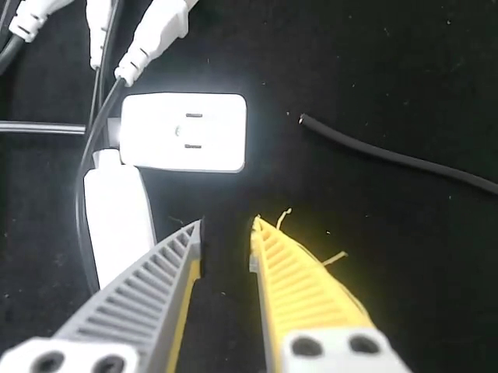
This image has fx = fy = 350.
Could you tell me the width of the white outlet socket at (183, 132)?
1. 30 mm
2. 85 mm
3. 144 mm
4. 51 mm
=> 1. 30 mm
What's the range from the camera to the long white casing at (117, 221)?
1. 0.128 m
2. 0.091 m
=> 1. 0.128 m
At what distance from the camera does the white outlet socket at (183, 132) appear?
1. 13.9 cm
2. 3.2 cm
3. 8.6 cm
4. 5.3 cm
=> 1. 13.9 cm
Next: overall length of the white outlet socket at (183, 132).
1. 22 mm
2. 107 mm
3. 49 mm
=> 3. 49 mm
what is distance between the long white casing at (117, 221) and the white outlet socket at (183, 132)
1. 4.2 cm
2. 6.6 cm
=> 1. 4.2 cm
